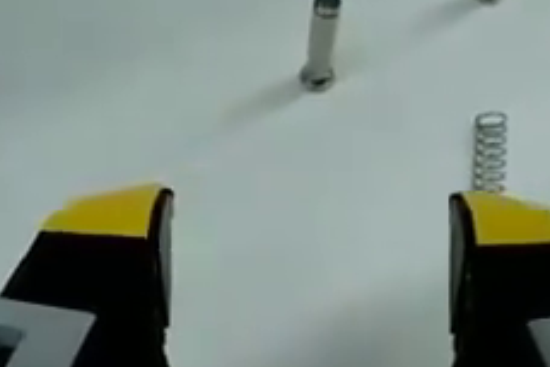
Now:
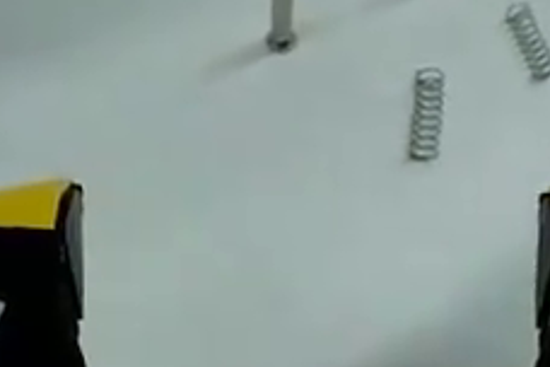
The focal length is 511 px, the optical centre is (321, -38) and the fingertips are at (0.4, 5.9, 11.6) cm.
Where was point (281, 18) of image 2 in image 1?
[319, 54]
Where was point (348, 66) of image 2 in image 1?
[395, 105]
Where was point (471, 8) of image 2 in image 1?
[526, 29]
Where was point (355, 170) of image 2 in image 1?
[410, 225]
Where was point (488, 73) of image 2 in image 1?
[549, 109]
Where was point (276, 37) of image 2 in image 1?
[312, 74]
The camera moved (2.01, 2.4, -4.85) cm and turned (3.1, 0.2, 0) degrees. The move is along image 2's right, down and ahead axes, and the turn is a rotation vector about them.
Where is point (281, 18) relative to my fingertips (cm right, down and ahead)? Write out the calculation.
In image 1: (319, 54)
Lens distortion: small
Corrected for the turn = (319, 54) rotated by (-3.1, -0.2, 0) degrees = (317, 83)
Parallax in y = 83 − 18 = 65 px
Pixels from centre = 83 − (-38) = 121 px
Depth = (focal length × move down − pixels from centre × move ahead) / parallax = (511 × 2.4 − 121 × (-4.85)) / 65 = (1226.4 − (-586.85)) / 65 = 1813.25 / 65 = 27.9 cm
Right of the camera = (x − centre x) × depth / focal length = (281 − 321) × 27.9 / 511 = -2.2 cm
Down from the camera = (y − centre y) × depth / focal length = (18 − (-38)) × 27.9 / 511 = 3.1 cm
From the fingertips = (right, down, depth) − fingertips = (-2.2, 3.1, 27.9) − (0.4, 5.9, 11.6) = (-2.6, -2.8, 16.3) cm
Would closing now pinch that exact spot? no
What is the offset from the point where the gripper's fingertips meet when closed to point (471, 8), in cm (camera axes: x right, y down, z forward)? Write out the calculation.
In image 1: (526, 29)
Lens distortion: too large to triangulate
Estimated depth ≈ 32.2 cm
Right of the camera ≈ 9.8 cm
Down from the camera ≈ 3.0 cm
From the fingertips = (right, down, depth) − fingertips = (9.8, 3.0, 32.2) − (0.4, 5.9, 11.6) = (9.4, -2.9, 20.6) cm
Would closing now pinch that exact spot? no
